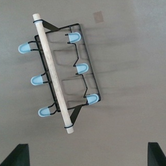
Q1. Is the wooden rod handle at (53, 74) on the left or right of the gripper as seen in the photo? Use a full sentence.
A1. Aligning the TCP with the wooden rod handle at (53, 74) requires a shift to the left.

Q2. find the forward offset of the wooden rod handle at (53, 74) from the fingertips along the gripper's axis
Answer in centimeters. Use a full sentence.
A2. The approach depth from the fingertips to the wooden rod handle at (53, 74) is about 24 cm.

